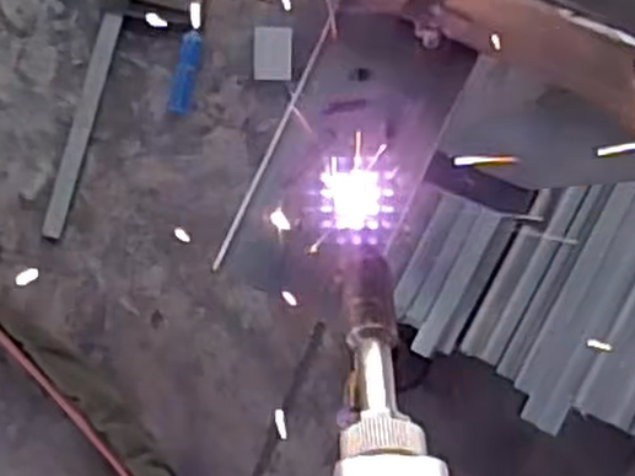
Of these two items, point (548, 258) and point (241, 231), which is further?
point (548, 258)

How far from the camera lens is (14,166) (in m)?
1.053

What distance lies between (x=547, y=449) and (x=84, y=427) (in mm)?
523

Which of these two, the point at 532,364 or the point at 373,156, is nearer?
the point at 373,156

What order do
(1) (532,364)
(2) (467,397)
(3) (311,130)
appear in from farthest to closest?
(2) (467,397) > (1) (532,364) > (3) (311,130)

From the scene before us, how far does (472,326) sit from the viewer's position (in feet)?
3.278

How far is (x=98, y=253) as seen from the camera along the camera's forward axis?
3.482 feet

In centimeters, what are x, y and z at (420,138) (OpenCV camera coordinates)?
(4.0, -3.9, 37.3)

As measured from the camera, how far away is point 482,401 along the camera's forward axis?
3.580ft

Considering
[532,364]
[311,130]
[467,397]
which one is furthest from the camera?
[467,397]

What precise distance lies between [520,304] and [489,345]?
2.08 inches

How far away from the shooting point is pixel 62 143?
3.470 feet

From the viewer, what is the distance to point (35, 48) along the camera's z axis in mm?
1063

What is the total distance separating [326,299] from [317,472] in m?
0.195

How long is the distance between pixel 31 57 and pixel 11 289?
0.885ft

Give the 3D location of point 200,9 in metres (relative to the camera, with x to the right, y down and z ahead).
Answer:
(-0.132, -0.258, 1.052)

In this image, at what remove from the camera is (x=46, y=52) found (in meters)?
1.061

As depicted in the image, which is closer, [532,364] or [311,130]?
[311,130]

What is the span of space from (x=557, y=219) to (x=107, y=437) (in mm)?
535

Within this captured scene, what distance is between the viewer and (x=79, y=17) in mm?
1060

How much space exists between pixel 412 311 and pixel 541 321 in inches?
5.16

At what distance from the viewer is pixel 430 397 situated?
3.579ft

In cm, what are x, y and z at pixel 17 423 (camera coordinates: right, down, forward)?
(-34.5, 21.4, 105.2)
